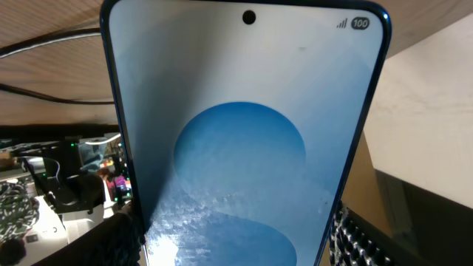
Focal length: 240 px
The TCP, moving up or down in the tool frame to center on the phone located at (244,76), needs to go 0.057 meters up.
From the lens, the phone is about 0.067 meters away.
